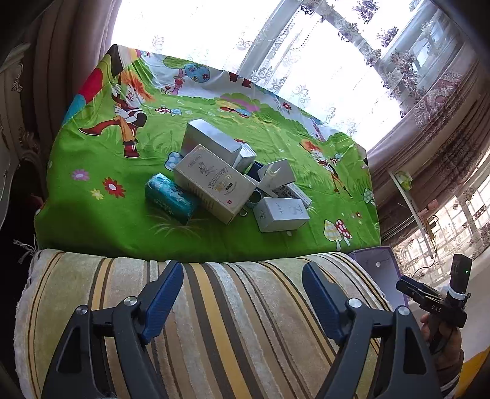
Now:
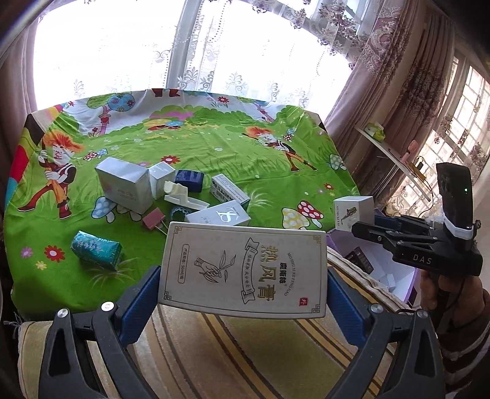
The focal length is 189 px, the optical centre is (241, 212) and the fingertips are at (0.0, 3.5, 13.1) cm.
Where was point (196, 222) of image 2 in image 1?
[272, 206]
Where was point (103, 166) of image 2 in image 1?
[198, 125]
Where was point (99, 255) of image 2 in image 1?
[178, 204]
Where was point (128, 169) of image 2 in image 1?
[221, 137]
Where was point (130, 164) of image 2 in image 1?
[223, 134]
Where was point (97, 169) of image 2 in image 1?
[190, 125]
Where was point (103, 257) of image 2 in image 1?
[181, 207]
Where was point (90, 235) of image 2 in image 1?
[171, 181]
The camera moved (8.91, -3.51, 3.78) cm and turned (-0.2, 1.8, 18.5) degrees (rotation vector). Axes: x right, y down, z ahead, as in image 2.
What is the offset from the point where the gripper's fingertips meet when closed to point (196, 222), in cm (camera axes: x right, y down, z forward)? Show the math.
In image 1: (272, 206)
Lens distortion: small
With the camera's turn undone = (272, 206) rotated by (0.2, -1.8, -18.5) degrees = (262, 197)
Shift in x = 262 − 196 = 66 px
Pixels from centre = 262 − 241 = 21 px
Depth = (focal length × move right − pixels from centre × move ahead) ÷ shift = (189 × 8.91 − 21 × 3.78) ÷ 66 = (1683.99 − 79.38) ÷ 66 = 1604.61 ÷ 66 = 24.3 cm
Right of the camera = (x − centre x) × depth ÷ focal length = (196 − 241) × 24.3 ÷ 189 = -5.8 cm
Down from the camera = (y − centre y) × depth ÷ focal length = (222 − 212) × 24.3 ÷ 189 = 1.3 cm
From the fingertips = (right, down, depth) − fingertips = (-5.8, 1.3, 24.3) − (0.0, 3.5, 13.1) = (-5.8, -2.2, 11.2) cm
Between the fingers? no
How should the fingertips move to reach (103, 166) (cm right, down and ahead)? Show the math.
In image 1: (198, 125)
Lens distortion: too large to triangulate
Depth ≈ 21.7 cm
Right of the camera ≈ -20.1 cm
Down from the camera ≈ -6.7 cm
From the fingertips = (right, down, depth) − fingertips = (-20.1, -6.7, 21.7) − (0.0, 3.5, 13.1) = (-20.1, -10.2, 8.6) cm
Between the fingers? no
